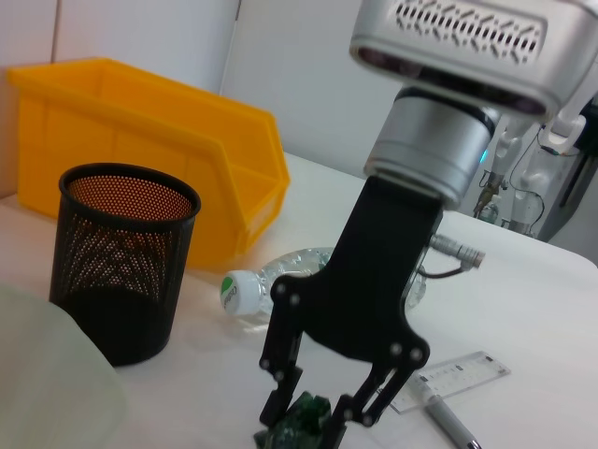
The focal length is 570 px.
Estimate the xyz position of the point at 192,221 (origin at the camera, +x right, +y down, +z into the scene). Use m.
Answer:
(-0.060, -0.004, 0.340)

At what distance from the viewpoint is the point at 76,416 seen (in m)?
0.264

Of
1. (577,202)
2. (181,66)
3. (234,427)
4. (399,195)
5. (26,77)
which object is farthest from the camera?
(577,202)

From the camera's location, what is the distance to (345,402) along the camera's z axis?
27.7 cm

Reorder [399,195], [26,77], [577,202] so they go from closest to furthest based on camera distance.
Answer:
[399,195] → [26,77] → [577,202]

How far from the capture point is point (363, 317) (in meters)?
0.258

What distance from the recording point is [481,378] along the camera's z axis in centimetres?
45.3

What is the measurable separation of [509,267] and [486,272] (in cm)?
5.4

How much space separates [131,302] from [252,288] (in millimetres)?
92

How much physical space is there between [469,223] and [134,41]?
48.8 cm

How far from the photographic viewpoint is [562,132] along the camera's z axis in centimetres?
172.5

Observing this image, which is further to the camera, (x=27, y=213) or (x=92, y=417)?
(x=27, y=213)

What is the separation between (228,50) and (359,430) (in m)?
0.662

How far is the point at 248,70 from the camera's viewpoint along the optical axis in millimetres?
875

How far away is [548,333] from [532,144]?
54.93 inches

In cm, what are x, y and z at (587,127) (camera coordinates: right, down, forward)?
(93.5, -31.6, 182.7)

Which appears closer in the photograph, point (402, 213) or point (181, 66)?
point (402, 213)

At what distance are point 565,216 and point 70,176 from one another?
1930 millimetres

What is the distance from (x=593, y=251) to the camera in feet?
6.450

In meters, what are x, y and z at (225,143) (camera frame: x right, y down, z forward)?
(-0.066, -0.082, 0.557)

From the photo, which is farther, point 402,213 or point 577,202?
point 577,202

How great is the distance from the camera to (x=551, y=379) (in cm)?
48.0

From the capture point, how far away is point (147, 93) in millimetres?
559
